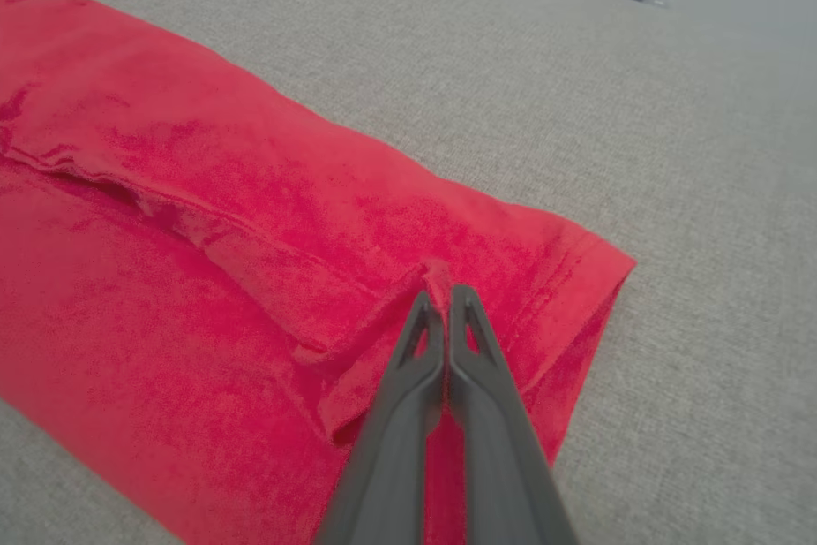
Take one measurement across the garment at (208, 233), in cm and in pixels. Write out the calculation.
Real size ~ 15.1 cm
Endpoints: (91, 466), (279, 93)
Apparent size = sqrt((279 - 91)**2 + (466 - 93)**2) = 418 px
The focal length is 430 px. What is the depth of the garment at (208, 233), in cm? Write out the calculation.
Depth = focal length * real size / apparent size = 430 * 15.1 / 418 = 15.5 cm
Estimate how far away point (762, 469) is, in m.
0.123
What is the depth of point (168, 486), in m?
0.123
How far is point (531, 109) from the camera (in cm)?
20.9
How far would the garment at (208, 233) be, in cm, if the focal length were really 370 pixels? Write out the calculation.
Depth = focal length * real size / apparent size = 370 * 15.1 / 418 = 13.4 cm
